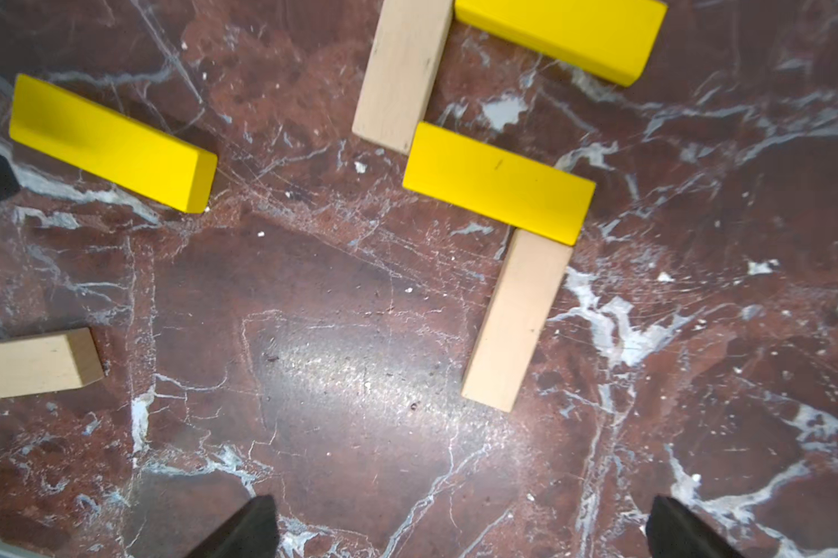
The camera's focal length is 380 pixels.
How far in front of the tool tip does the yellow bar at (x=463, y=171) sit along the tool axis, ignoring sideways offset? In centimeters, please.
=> Roughly 12.6 centimeters.
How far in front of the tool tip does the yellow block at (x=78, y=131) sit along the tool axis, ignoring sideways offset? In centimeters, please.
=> Roughly 13.2 centimeters.
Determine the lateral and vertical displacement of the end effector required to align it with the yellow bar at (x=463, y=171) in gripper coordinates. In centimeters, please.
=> The alignment correction needed for the yellow bar at (x=463, y=171) in the gripper's frame is 0.1 centimeters to the left and 5.6 centimeters up.
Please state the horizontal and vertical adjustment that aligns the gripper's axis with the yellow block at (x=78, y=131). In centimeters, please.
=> It's 18.8 centimeters to the left and 7.2 centimeters up.
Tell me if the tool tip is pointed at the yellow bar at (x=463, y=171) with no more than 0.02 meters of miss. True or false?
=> False
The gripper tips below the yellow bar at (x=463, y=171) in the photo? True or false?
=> True.
